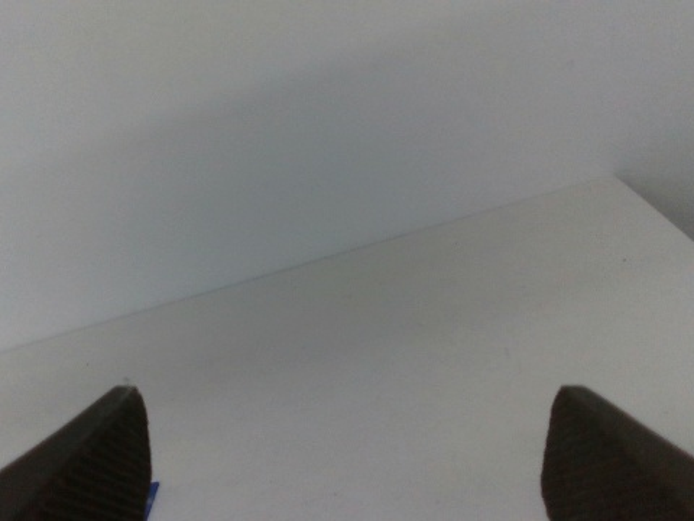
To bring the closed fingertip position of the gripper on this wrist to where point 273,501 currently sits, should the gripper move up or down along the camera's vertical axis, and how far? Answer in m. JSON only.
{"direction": "down", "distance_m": 0.107}

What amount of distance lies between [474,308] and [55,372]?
395mm

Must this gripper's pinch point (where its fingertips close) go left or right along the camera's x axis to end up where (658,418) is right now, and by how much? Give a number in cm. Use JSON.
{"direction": "right", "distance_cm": 16.2}

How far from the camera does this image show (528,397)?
396 mm

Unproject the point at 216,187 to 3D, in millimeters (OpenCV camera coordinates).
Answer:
(-124, -69, 610)

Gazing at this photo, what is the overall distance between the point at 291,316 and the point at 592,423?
18.69 inches

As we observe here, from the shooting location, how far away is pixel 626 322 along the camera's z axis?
43.1 centimetres

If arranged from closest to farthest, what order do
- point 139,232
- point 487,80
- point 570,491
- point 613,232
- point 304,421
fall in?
point 570,491 → point 304,421 → point 613,232 → point 487,80 → point 139,232

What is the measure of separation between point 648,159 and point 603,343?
0.898 ft

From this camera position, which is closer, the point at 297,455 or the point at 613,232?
the point at 297,455

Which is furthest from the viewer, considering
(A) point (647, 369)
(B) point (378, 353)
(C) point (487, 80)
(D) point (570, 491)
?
(C) point (487, 80)

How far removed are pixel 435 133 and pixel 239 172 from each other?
7.22 inches

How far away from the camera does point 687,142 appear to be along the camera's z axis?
0.614m

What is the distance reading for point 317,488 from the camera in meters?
0.376

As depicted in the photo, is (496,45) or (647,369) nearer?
(647,369)

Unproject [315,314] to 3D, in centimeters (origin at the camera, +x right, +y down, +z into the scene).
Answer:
(-2.7, 4.7, 55.9)

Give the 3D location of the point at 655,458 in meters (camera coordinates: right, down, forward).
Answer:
(0.042, 0.027, 0.092)

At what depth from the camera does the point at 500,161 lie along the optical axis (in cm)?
61.4

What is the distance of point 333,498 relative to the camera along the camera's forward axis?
1.199 ft

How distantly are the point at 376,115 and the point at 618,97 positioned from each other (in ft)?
0.689

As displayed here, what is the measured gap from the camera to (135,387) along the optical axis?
53.9cm

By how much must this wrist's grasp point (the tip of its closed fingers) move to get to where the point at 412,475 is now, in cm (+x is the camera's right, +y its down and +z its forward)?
(3.7, 8.6, 24.6)

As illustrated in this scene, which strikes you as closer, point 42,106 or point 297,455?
point 297,455

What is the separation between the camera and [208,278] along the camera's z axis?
2.154 ft

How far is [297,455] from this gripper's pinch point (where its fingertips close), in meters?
0.303

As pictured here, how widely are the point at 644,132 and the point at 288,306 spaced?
1.163 feet

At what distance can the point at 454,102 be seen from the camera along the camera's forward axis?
0.585m
